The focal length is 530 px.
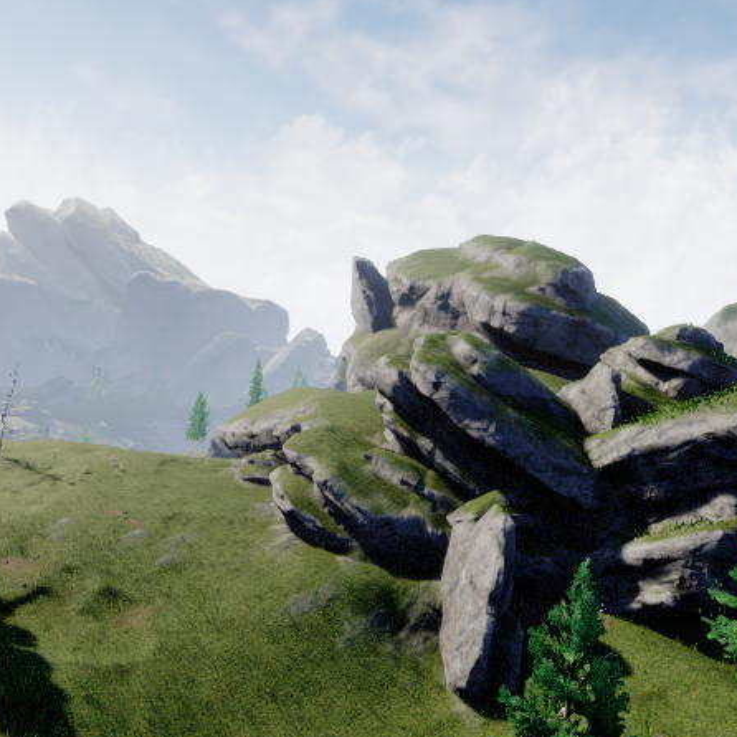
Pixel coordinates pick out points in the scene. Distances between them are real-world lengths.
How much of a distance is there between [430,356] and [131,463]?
95.7ft

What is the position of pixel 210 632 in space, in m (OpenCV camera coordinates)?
(-8.43, 13.96, 28.79)

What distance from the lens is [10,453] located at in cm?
4805

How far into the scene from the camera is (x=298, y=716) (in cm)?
2548

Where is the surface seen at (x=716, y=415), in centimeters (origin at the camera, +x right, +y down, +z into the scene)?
(1837, 242, 2864)

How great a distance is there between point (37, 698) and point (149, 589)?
30.1 ft

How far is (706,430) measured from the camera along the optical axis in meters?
28.5

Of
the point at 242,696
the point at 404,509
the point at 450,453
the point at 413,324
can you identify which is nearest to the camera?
the point at 242,696

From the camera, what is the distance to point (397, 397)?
41234 millimetres

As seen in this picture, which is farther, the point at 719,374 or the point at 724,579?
the point at 719,374

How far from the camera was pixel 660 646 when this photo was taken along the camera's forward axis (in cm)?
2803

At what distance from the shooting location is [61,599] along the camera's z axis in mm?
28992

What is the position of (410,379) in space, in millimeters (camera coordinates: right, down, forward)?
(3190, 744, 40644)

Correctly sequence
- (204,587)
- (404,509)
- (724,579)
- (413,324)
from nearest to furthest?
(724,579) < (204,587) < (404,509) < (413,324)

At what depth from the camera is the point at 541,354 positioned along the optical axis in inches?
2305

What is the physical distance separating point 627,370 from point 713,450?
46.0 feet

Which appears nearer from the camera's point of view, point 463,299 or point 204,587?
point 204,587

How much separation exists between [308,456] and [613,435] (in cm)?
2111

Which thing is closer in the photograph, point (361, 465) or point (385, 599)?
point (385, 599)

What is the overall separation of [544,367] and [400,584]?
3556 cm

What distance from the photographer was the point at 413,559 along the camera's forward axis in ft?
117

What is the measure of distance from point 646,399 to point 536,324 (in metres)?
20.9

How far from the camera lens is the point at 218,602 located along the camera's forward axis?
31.0 m
